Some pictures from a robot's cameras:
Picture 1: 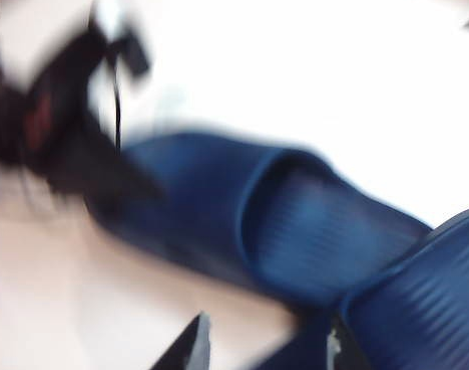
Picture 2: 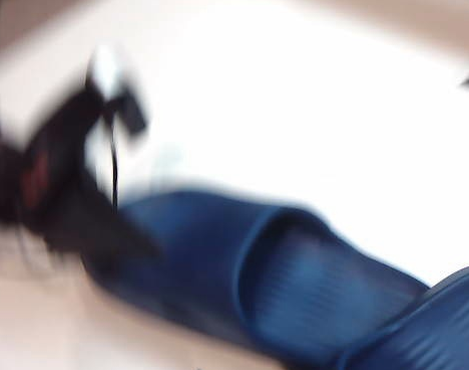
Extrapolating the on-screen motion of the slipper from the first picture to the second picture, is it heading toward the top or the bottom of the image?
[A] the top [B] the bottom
B
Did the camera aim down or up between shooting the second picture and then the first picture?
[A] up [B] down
B
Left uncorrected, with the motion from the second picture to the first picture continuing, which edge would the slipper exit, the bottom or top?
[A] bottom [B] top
B
